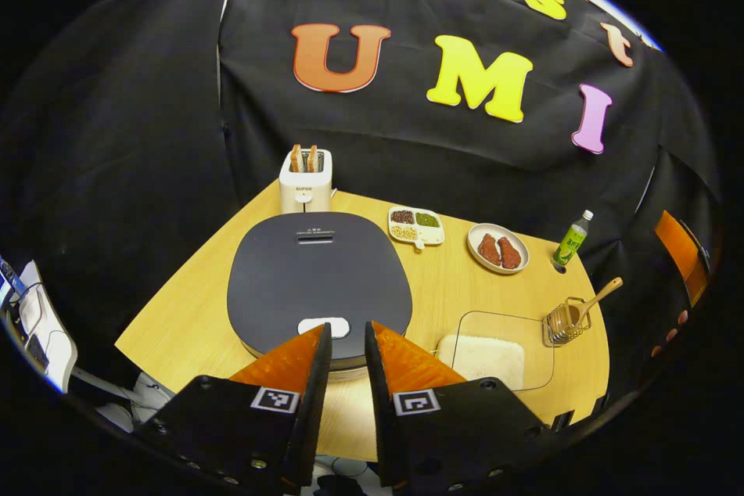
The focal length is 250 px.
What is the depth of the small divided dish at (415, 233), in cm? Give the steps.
Physical size ≈ 15.3 cm
Edge pixels: (388, 225), (444, 231)
Size in pixels = √((444 − 388)² + (231 − 225)²) = 56 px
Depth = focal length × physical size / size in pixels = 250 × 15.3 / 56 = 68.3 cm
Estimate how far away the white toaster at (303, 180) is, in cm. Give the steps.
Physical size ≈ 11.0 cm
Edge pixels: (279, 182), (331, 179)
Size in pixels = √((331 − 279)² + (182 − 179)²) = 52 px
Depth = focal length × physical size / size in pixels = 250 × 11.0 / 52 = 52.9 cm
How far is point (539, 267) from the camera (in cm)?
55.7
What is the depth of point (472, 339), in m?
0.376
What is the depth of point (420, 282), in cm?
50.1
